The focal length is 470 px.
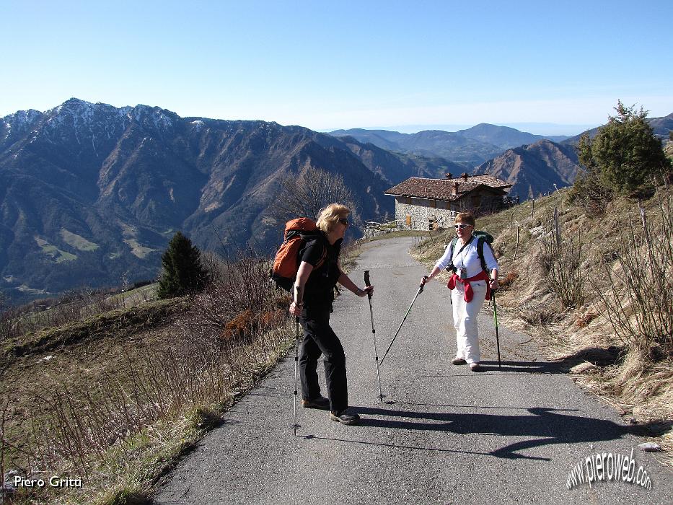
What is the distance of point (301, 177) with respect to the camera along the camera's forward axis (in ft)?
165

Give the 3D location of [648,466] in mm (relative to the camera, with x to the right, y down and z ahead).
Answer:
(2303, 1581, 3459)

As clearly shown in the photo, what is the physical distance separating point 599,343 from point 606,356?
0.39 meters

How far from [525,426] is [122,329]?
51.7 feet

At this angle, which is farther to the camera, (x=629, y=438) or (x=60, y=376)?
(x=60, y=376)

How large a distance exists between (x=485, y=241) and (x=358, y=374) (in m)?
2.27

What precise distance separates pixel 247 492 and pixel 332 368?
1301mm

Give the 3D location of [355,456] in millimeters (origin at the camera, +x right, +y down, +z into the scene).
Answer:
(157, 1702, 3910)

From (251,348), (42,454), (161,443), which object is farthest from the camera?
(251,348)

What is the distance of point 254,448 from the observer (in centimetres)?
412

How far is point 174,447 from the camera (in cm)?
412

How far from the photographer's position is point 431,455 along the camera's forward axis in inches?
152

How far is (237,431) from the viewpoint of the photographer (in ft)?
14.6

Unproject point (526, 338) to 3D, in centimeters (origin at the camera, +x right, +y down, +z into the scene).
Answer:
(283, 129, 698)

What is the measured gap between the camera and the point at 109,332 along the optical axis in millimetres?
16625

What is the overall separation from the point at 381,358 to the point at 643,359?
305 cm

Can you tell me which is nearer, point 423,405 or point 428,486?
point 428,486

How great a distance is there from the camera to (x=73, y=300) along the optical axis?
61250 mm

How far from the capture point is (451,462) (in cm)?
373

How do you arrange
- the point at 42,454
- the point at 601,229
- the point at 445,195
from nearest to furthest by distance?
the point at 42,454 < the point at 601,229 < the point at 445,195

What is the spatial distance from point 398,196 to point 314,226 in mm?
58703

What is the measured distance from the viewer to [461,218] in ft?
18.8

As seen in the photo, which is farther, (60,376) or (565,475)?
(60,376)
